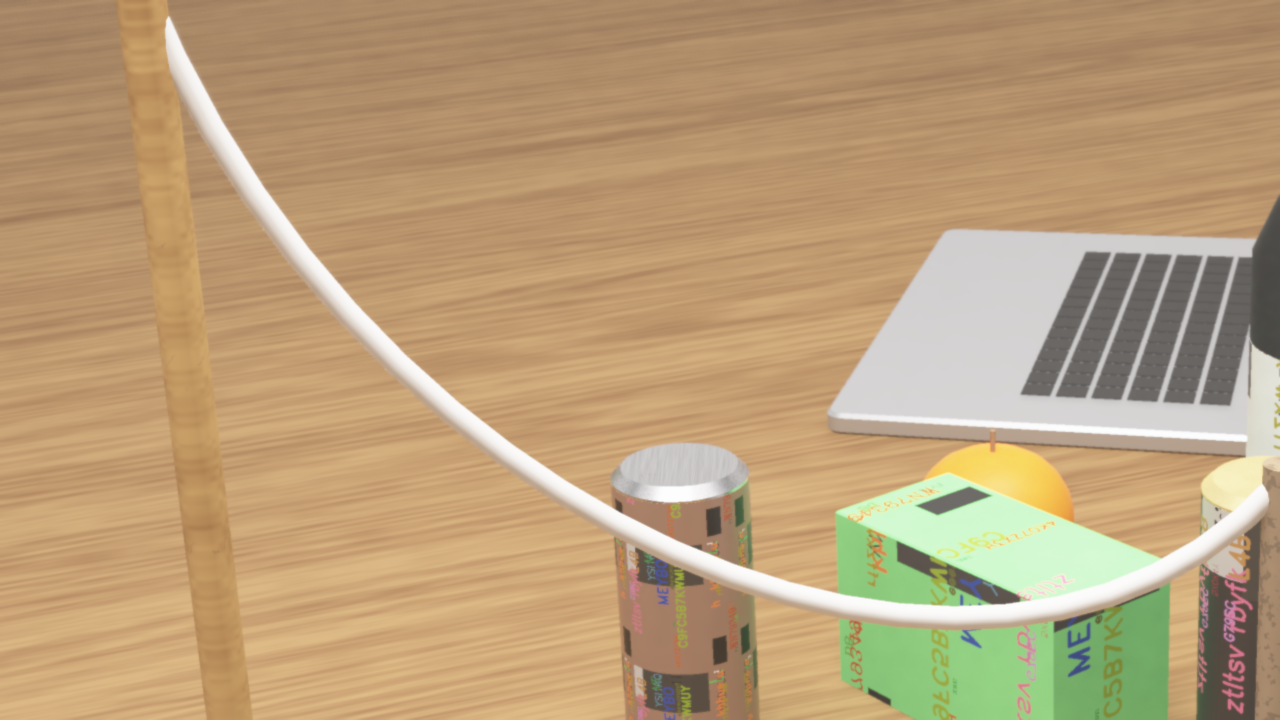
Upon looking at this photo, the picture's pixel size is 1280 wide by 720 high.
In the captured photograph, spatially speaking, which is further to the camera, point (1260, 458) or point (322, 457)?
point (322, 457)

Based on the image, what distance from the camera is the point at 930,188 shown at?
178.0cm

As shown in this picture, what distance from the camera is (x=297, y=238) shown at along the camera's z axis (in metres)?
0.735

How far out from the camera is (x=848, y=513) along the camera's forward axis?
3.366 ft

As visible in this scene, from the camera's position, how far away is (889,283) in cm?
157.5

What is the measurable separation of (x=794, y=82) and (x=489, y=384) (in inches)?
29.97

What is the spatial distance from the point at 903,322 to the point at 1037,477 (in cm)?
37.1

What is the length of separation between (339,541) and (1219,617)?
1.607ft

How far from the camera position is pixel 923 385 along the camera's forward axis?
136.0 cm

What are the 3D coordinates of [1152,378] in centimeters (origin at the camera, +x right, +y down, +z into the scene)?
(28.0, 1.0, 134.7)

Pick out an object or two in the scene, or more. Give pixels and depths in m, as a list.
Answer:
- box [996, 564]: 0.970 m

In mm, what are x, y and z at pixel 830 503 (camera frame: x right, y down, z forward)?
(96, 72, 1241)

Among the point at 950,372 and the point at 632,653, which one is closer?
the point at 632,653

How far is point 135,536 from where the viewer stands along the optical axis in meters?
1.250

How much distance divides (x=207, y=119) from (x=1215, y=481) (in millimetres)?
395

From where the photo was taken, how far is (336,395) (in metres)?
1.433

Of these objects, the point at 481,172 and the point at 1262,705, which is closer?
the point at 1262,705

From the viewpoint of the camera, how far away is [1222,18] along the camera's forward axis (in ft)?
7.439
